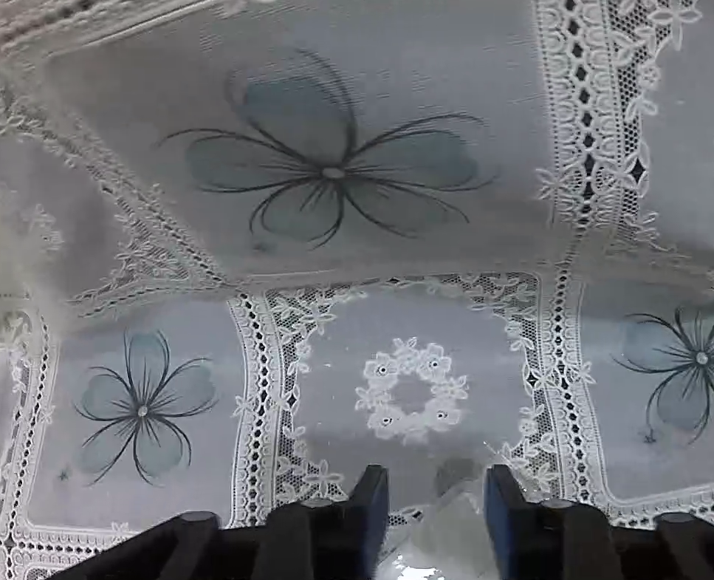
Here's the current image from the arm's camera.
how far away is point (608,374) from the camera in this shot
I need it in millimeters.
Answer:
205 mm
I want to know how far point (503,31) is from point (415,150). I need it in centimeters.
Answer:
3.5 cm
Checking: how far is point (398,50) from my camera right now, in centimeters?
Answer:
10.5 cm
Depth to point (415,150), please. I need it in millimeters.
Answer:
125 mm
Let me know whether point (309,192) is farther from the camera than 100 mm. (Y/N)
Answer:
Y
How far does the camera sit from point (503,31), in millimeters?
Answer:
101 mm
